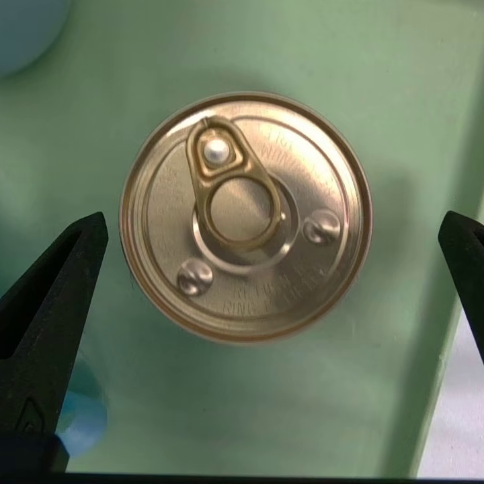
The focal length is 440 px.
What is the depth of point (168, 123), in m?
0.116
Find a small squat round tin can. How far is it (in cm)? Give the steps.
Pixel: (247, 202)
Opposite edges: (189, 330), (302, 105)
Size in pixels = √((302 − 189)² + (330 − 105)²) = 252 px
Physical size ≈ 6.7 cm
Depth = focal length × physical size ÷ size in pixels = 440 × 6.7 ÷ 252 = 11.7 cm
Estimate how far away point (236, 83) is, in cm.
14.7
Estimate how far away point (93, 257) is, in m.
0.118
